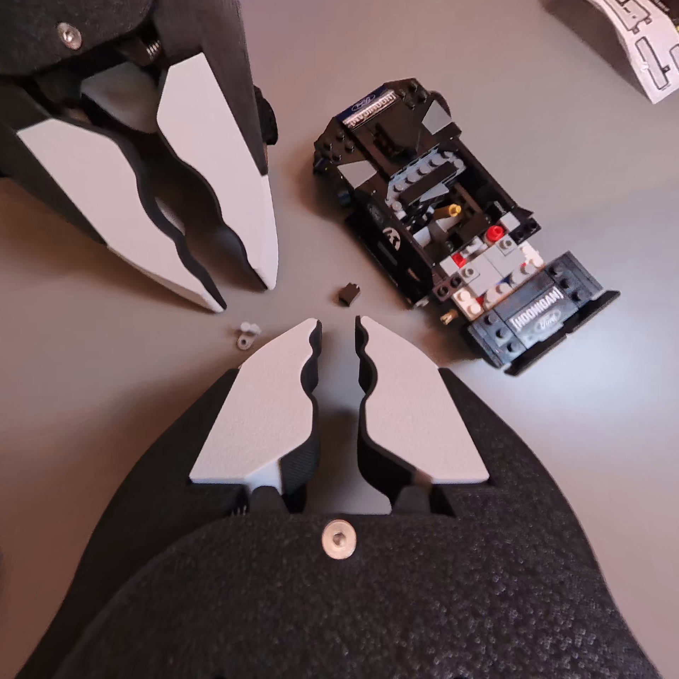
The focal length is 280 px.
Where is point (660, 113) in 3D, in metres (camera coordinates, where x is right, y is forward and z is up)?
(0.199, 0.177, 0.140)

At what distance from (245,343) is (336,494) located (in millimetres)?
96

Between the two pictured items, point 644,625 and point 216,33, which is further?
point 644,625

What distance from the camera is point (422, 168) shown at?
0.15 meters

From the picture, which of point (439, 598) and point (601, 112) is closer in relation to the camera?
point (439, 598)

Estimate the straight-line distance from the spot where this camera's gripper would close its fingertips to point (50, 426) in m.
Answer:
0.17

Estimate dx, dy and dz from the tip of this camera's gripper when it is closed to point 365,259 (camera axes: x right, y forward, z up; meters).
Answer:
(0.016, 0.024, 0.039)

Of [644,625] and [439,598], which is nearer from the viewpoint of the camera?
[439,598]

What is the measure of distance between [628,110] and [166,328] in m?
0.31

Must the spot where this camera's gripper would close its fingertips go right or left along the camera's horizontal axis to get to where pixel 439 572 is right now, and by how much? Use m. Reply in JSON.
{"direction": "right", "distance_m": 0.016}

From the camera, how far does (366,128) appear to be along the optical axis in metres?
0.15

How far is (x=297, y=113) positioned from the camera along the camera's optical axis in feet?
0.60

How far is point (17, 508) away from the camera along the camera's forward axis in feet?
0.50

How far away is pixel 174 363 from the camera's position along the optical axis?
0.16 m

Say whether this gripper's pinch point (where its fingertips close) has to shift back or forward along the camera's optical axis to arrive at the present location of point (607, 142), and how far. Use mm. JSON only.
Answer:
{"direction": "forward", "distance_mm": 31}

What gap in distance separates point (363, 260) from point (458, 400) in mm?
109

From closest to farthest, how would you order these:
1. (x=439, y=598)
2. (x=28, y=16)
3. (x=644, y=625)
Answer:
(x=439, y=598) → (x=28, y=16) → (x=644, y=625)

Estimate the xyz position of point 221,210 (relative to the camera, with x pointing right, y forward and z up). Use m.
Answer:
(-0.051, 0.124, 0.056)

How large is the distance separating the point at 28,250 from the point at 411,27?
0.28m

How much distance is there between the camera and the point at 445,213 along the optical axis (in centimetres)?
14.8

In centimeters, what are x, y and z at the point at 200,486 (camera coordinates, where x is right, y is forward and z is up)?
(-3.0, 6.2, -3.2)

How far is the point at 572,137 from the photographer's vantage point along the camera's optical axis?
0.18 meters

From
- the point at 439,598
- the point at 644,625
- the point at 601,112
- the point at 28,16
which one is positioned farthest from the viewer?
the point at 601,112

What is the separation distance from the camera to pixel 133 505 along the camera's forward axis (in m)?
0.06

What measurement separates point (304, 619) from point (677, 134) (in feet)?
0.98

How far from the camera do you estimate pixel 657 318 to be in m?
0.16

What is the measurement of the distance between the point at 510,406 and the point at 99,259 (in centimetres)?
25.2
